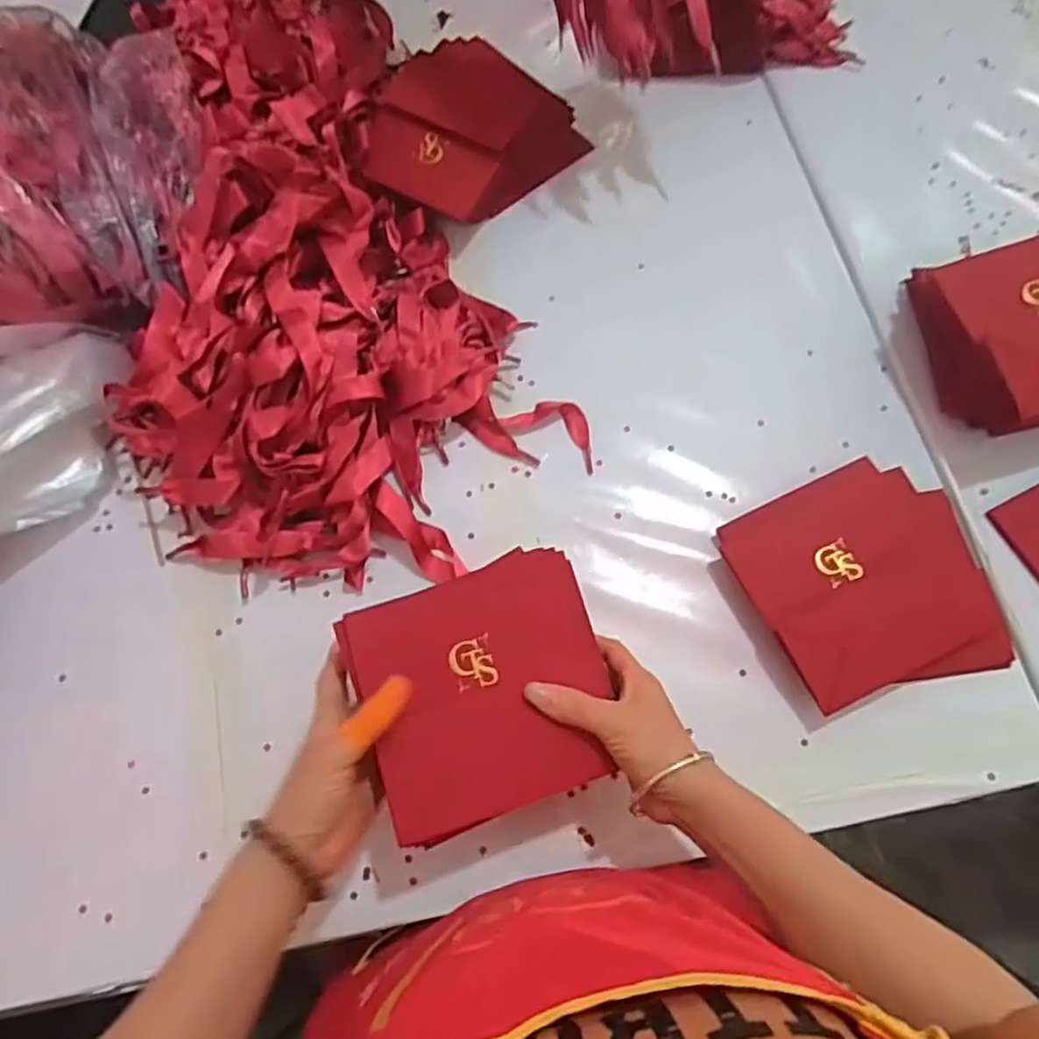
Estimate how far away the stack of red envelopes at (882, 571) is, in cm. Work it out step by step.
Edge pixels: (851, 462), (954, 676)
Physical size ≈ 17.9 cm
Size in pixels = sqrt((954 - 851)^2 + (676 - 462)^2) = 237 px
Focal length ≈ 690 px
Depth = focal length * physical size / size in pixels = 690 * 17.9 / 237 = 52.1 cm
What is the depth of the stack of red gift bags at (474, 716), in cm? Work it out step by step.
Edge pixels: (376, 754), (610, 672)
Physical size ≈ 15.5 cm
Size in pixels = sqrt((610 - 376)^2 + (754 - 672)^2) = 248 px
Depth = focal length * physical size / size in pixels = 690 * 15.5 / 248 = 43.1 cm
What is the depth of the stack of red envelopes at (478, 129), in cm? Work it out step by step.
Edge pixels: (392, 74), (542, 185)
Physical size ≈ 17.9 cm
Size in pixels = sqrt((542 - 392)^2 + (185 - 74)^2) = 187 px
Depth = focal length * physical size / size in pixels = 690 * 17.9 / 187 = 66.0 cm
